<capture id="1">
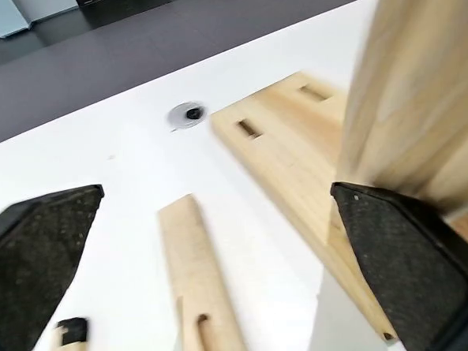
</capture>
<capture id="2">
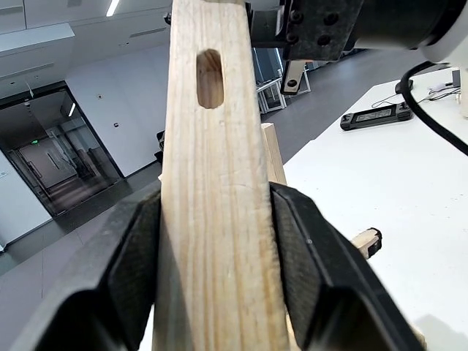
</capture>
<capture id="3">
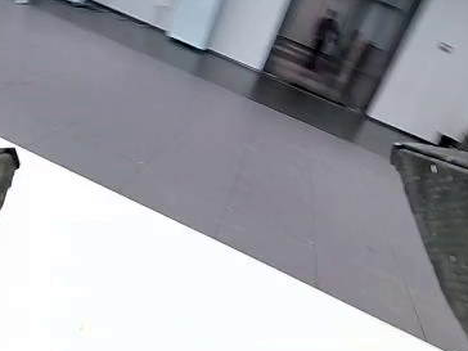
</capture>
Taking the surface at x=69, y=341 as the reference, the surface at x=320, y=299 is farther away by 0.148 m.
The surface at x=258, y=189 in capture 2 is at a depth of 0.078 m.
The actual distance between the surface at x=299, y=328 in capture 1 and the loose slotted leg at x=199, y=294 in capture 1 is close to 0.070 m.
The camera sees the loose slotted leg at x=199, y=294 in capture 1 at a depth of 0.170 m.
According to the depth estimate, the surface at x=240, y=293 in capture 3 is 0.405 m from the camera.
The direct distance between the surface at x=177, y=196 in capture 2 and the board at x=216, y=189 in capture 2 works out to 0.014 m.
